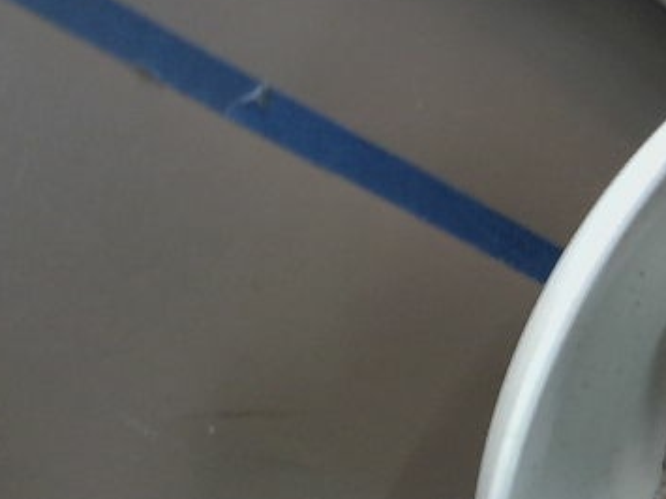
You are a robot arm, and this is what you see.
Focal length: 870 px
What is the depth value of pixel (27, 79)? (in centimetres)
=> 18.9cm
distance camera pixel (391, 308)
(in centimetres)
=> 22.2cm
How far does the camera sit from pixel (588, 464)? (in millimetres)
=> 160mm
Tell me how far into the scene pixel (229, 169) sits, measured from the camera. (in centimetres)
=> 20.5cm
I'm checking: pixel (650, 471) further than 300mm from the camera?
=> nope
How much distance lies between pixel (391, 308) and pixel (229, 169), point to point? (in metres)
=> 0.054m
